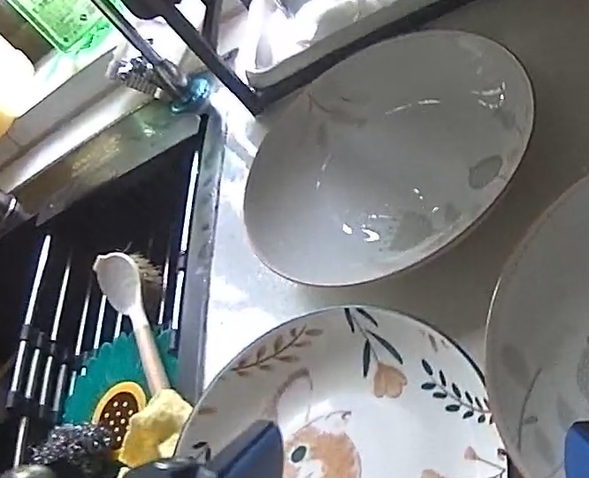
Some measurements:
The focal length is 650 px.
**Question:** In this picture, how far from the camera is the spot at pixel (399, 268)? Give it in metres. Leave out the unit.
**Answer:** 0.315

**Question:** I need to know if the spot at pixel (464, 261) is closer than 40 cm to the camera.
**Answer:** Yes

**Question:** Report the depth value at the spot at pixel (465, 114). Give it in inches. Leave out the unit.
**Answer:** 15.0

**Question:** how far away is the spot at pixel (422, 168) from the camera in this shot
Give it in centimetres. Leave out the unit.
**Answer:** 38.1

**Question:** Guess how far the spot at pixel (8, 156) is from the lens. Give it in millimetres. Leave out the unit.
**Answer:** 805

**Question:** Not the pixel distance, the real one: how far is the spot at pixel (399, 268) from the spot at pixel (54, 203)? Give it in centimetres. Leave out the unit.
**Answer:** 46.8

